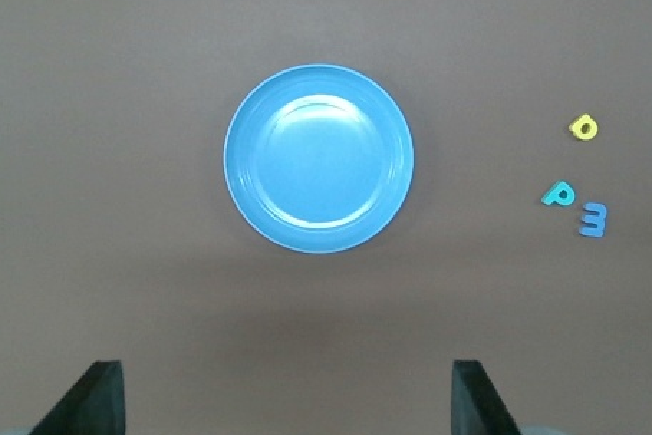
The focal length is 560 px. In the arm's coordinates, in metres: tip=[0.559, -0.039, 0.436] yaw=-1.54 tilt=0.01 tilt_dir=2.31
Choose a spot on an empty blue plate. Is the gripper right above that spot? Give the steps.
Empty blue plate: pixel (318, 160)
Spot straight below the gripper: (318, 182)
Error right in the image ~ 0.000 m
Error up in the image ~ 0.024 m
Image right, in the arm's axes = (cos(yaw), sin(yaw)) = (cos(-1.54), sin(-1.54)) = (0.031, -1.000)
Image up, in the arm's axes = (-sin(yaw), cos(yaw)) = (1.000, 0.031)
Move = error right * image right + error up * image up = 0.000 * (0.031, -1.000) + 0.024 * (1.000, 0.031) = (0.024, 0.001) m
Target = tip + move = (0.559, -0.039) + (0.024, 0.001) = (0.583, -0.038) m
Distance to move = sqrt(0.024**2 + 0.001**2) = 0.024 m
Lined up (within 0.02 m)? 0.024 >= 0.02, so no
